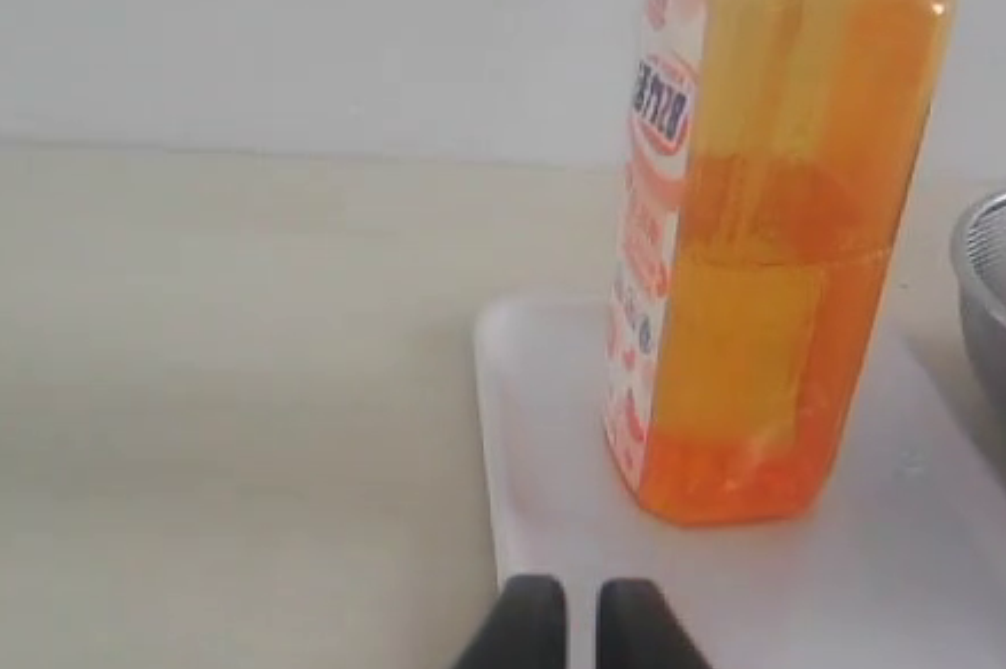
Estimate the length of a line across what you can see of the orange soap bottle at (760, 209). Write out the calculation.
True span ≈ 9.1 cm
Opposite edges: (624, 191), (899, 228)
Span in the image = √((899 - 624)² + (228 - 191)²) = 277 px
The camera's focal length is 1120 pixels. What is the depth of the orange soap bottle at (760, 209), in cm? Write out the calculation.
Distance from the camera = focal length · true span / span in the image = 1120 · 9.1 / 277 = 36.8 cm
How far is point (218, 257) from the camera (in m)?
0.546
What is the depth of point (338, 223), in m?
0.589
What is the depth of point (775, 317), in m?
0.360
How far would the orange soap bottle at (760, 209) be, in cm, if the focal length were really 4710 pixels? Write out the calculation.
Distance from the camera = focal length · true span / span in the image = 4710 · 9.1 / 277 = 154.7 cm
